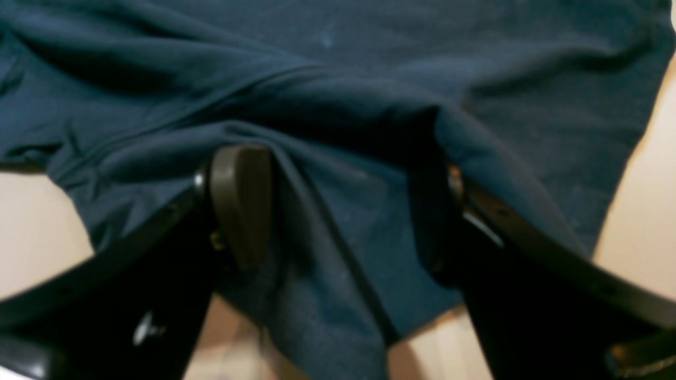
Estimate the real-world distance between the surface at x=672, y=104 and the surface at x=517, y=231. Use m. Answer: 0.105 m or so.
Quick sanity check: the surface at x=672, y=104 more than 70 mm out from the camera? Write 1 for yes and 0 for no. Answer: 1
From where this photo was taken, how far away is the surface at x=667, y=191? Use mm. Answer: Estimated at 111 mm.
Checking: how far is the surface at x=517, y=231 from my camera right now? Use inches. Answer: The depth is 2.6 in.
